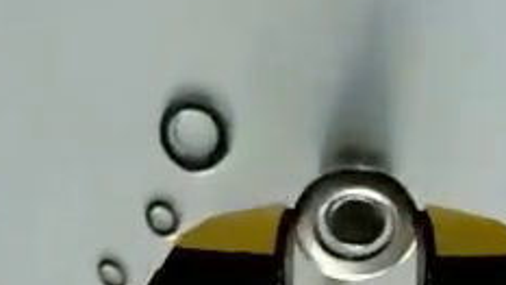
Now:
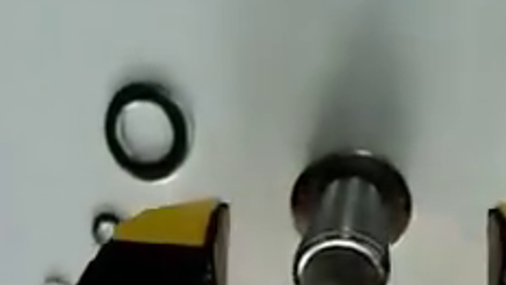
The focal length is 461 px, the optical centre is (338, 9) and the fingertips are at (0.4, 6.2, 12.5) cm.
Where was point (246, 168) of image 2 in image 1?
[278, 159]
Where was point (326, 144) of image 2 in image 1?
[340, 140]
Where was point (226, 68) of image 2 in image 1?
[258, 81]
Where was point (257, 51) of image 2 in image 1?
[284, 69]
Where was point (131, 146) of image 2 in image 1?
[182, 145]
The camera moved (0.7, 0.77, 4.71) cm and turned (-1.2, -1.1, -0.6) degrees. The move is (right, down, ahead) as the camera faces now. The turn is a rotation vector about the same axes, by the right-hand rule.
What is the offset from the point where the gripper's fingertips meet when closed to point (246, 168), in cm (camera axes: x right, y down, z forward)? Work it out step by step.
Match in image 1: (278, 159)
Lens distortion: large, but it mostly cancels out here
Corrected for the turn = (278, 159) rotated by (1.2, 1.1, 0.6) degrees = (286, 147)
Shift in x = 286 - 246 = 40 px
Pixels from centre = 286 - 338 = -52 px
Depth = (focal length · move right - pixels from centre · move ahead) / shift = (461 · 0.7 - (-52) · 4.71) / 40 = (322.7 - (-244.92)) / 40 = 567.62 / 40 = 14.2 cm
Right of the camera ≈ -3.0 cm
Down from the camera ≈ 5.2 cm
From the fingertips = (right, down, depth) - fingertips = (-3.0, 5.2, 14.2) - (0.4, 6.2, 12.5) = (-3.4, -1.0, 1.7) cm
Between the fingers? no
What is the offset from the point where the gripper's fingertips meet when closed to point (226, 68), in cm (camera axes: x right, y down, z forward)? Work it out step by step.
Match in image 1: (258, 81)
Lens distortion: small
Corrected for the turn = (258, 81) rotated by (1.2, 1.1, 0.6) degrees = (267, 70)
Shift in x = 267 - 226 = 41 px
Pixels from centre = 267 - 338 = -71 px
Depth = (focal length · move right - pixels from centre · move ahead) / shift = (461 · 0.7 - (-71) · 4.71) / 41 = (322.7 - (-334.41)) / 41 = 657.11 / 41 = 16.0 cm
Right of the camera = (x - centre x) · depth / focal length = (226 - 338) · 16.0 / 461 = -3.9 cm
Down from the camera = (y - centre y) · depth / focal length = (68 - 9) · 16.0 / 461 = 2.0 cm
From the fingertips = (right, down, depth) - fingertips = (-3.9, 2.0, 16.0) - (0.4, 6.2, 12.5) = (-4.3, -4.2, 3.5) cm
Between the fingers? no
